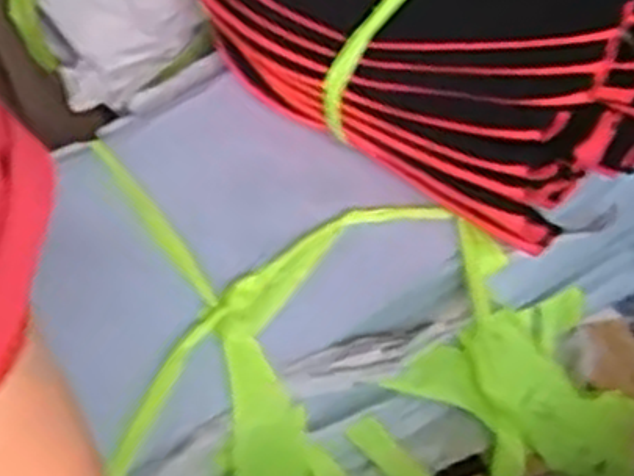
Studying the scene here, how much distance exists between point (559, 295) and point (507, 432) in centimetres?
15.0

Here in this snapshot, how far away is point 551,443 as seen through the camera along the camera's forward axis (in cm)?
104.4

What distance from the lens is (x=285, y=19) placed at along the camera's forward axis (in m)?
1.010

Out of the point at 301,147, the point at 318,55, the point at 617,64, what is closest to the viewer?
the point at 617,64

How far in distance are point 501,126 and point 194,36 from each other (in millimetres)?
405

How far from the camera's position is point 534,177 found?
892 millimetres

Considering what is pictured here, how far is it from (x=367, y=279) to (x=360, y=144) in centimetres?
12.5

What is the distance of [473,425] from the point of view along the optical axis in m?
1.072

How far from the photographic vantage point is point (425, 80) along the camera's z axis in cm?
96.3

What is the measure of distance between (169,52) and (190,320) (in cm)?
37.6

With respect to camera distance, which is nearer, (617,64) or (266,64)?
(617,64)

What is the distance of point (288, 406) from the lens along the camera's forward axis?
36.88 inches

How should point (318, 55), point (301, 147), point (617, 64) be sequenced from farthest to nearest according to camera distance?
point (301, 147) > point (318, 55) > point (617, 64)

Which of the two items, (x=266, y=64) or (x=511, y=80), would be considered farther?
(x=266, y=64)

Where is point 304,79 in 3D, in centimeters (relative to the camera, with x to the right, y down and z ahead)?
(-1.2, -15.1, 102.3)

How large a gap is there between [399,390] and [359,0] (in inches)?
14.29

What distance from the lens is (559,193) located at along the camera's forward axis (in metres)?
0.997

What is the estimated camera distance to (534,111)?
2.979ft

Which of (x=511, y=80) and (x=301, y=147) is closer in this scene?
(x=511, y=80)

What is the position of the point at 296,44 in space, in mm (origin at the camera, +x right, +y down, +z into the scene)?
(-19, -182, 1010)

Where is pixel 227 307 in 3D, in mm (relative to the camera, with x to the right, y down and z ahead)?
(-77, 59, 950)

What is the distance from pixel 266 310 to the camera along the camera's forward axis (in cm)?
96.3

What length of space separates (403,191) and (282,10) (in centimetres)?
20.6
